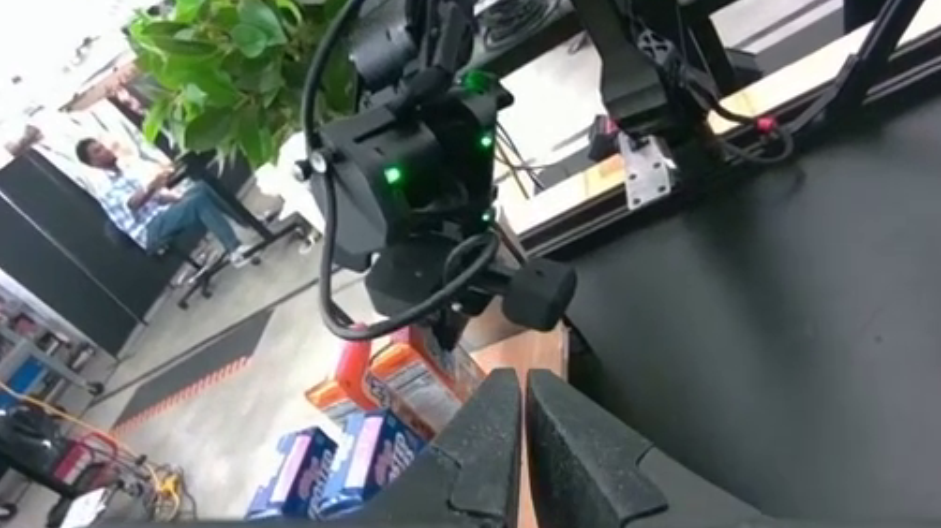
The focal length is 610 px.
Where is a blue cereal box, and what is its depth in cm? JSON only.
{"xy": [379, 442], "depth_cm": 40.5}
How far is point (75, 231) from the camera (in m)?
4.942
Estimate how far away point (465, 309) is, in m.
0.451
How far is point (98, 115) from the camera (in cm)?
471.7
